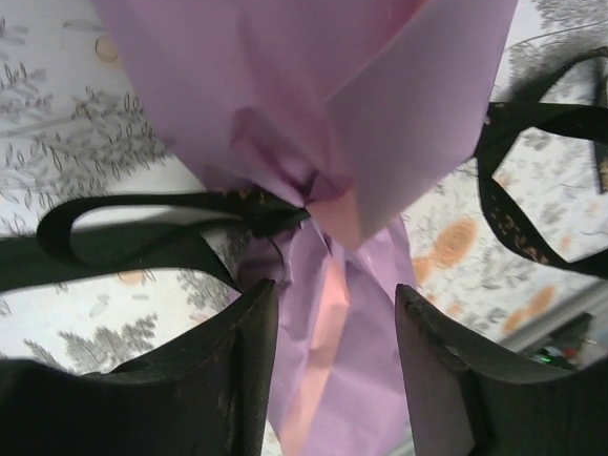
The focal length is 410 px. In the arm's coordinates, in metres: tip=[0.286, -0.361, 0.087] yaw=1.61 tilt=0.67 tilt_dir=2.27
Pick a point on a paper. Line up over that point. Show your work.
Paper: pixel (315, 90)
Going straight down, the gripper lands at: (294, 252)
Gap right in the image ≈ 0.000 m
Gap up in the image ≈ 0.068 m
Image right, in the arm's axes = (cos(yaw), sin(yaw)) = (cos(1.61), sin(1.61)) = (-0.039, 0.999)
Image up, in the arm's axes = (-sin(yaw), cos(yaw)) = (-0.999, -0.039)
Move = gap right × image right + gap up × image up = 0.000 × (-0.039, 0.999) + 0.068 × (-0.999, -0.039) = (-0.068, -0.003) m
Goal = tip + move = (0.286, -0.361) + (-0.068, -0.003) = (0.218, -0.364) m
Length of the move = √((-0.068)² + (-0.003)²) = 0.068 m
Lined up before the move (within 0.02 m)? 0.068 ≥ 0.02, so no
